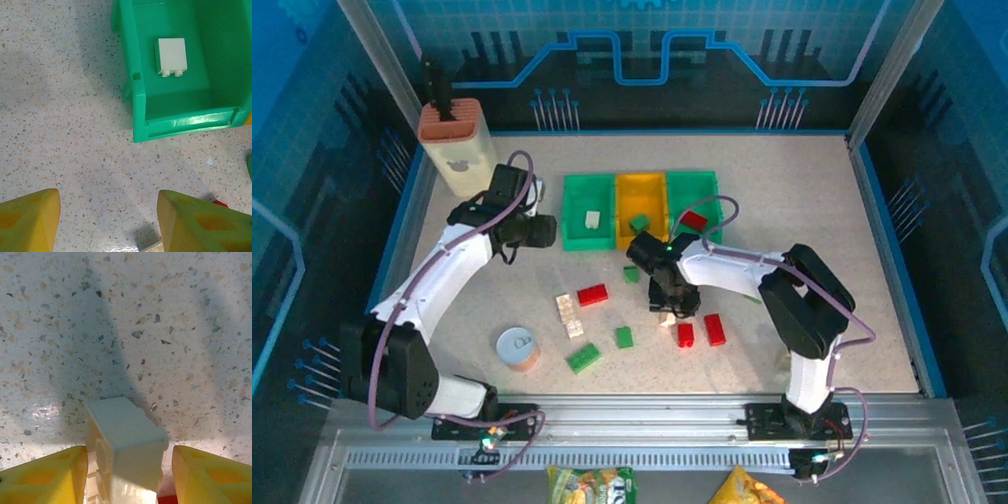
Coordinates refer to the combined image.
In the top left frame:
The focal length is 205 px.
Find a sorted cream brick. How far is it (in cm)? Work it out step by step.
Position in the image: (171, 57)
Edge pixels: (170, 37), (171, 73)
Size in the image = sqrt((171 - 170)^2 + (73 - 37)^2) = 36 px
Physical size ≈ 4.1 cm
Distance = focal length * physical size / size in the image = 205 * 4.1 / 36 = 23.3 cm
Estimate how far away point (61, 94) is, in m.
0.247
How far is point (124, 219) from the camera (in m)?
0.235
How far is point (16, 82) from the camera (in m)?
0.247
